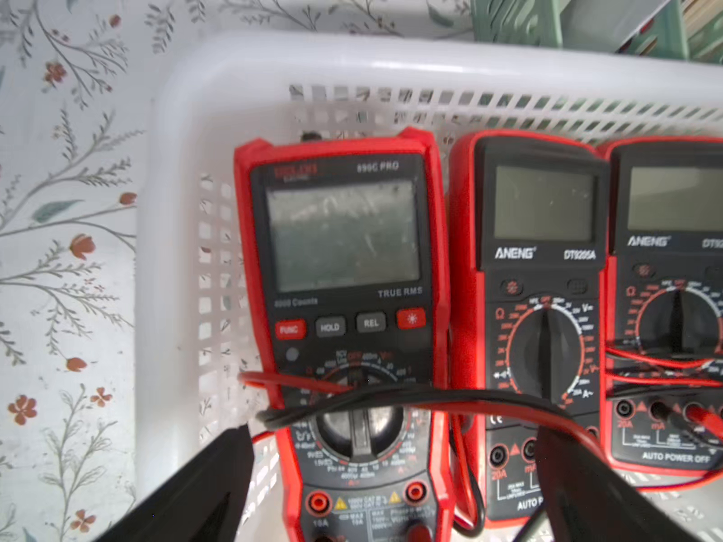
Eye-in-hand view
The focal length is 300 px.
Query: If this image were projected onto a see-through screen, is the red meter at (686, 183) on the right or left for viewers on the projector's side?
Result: right
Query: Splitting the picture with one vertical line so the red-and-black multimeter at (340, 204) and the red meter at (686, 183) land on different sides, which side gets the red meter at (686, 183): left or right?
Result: right
